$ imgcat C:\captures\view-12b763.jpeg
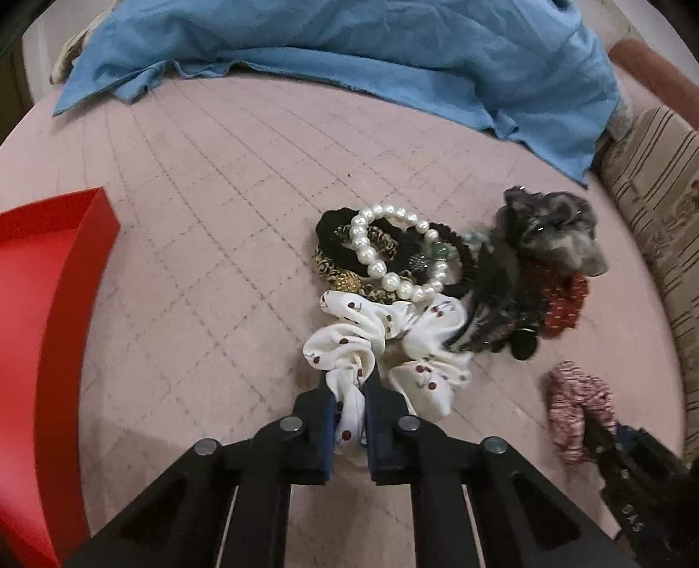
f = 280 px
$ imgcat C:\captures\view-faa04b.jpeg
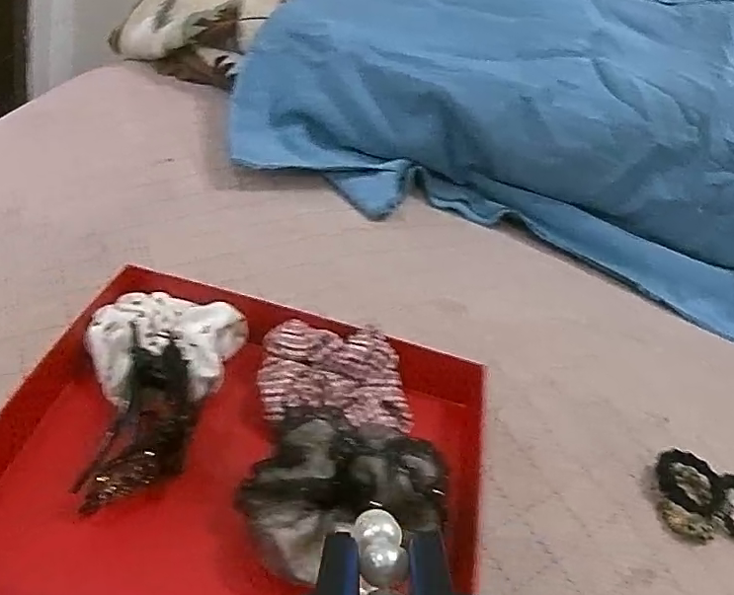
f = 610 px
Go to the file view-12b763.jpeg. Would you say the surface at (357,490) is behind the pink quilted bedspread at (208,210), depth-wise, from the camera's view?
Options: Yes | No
No
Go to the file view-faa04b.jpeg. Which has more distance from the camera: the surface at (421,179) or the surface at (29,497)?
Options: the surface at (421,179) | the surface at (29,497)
the surface at (421,179)
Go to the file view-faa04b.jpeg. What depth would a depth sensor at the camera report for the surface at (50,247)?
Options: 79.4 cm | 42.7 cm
42.7 cm
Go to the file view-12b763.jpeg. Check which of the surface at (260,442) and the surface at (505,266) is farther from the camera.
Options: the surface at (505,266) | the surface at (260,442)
the surface at (505,266)
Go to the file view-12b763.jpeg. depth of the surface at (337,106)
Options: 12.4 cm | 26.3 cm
26.3 cm
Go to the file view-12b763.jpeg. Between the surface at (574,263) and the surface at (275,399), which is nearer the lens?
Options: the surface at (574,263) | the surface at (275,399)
the surface at (275,399)
